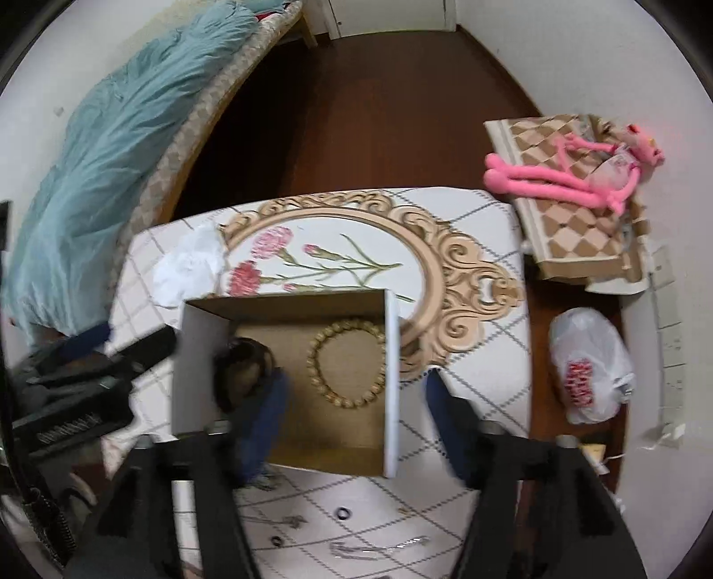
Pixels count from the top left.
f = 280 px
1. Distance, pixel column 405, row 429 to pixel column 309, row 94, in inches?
Around 58.1in.
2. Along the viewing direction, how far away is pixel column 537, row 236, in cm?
Around 46.7cm.
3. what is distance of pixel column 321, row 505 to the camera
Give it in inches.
Around 7.9in.
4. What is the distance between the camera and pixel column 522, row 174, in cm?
Around 48.3cm.
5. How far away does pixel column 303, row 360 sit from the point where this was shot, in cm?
Around 24.2cm.
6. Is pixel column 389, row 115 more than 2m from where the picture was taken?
No.
